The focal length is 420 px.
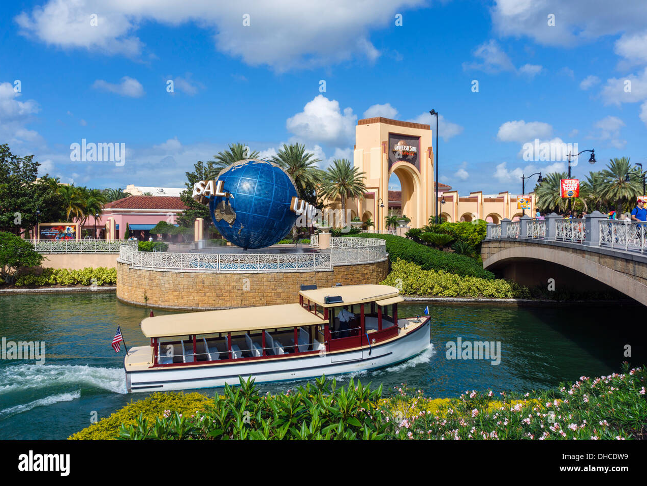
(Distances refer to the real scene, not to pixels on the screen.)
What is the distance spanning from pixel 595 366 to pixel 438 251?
17.9 metres

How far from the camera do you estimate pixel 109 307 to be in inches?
1017

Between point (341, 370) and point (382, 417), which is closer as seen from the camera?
point (382, 417)

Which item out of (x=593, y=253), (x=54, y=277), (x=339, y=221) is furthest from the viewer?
(x=339, y=221)

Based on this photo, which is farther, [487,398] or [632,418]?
[487,398]

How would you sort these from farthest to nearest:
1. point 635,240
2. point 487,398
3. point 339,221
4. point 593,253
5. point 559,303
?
point 339,221, point 559,303, point 593,253, point 635,240, point 487,398

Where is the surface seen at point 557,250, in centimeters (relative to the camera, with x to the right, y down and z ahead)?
(1064, 35, 1898)

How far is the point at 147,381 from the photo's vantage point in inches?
512

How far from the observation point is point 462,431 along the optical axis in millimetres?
7381

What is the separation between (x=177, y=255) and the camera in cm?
2448

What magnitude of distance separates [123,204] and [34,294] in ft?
82.9

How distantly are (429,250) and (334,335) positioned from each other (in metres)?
19.8

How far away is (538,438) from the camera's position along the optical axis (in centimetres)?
755

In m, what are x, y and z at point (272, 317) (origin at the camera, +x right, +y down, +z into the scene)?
(-1.81, 2.62, 14.69)

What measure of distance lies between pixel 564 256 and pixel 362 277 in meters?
12.3

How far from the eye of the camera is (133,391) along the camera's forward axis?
42.6ft

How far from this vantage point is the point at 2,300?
91.9ft

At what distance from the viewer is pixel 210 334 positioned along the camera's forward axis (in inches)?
581

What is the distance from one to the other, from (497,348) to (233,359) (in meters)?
11.2

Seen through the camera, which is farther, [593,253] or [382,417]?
[593,253]

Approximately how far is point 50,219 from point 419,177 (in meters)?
43.6

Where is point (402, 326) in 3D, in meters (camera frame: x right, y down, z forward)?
(3.31, 3.53, 17.53)

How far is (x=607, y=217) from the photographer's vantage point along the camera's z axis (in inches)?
611
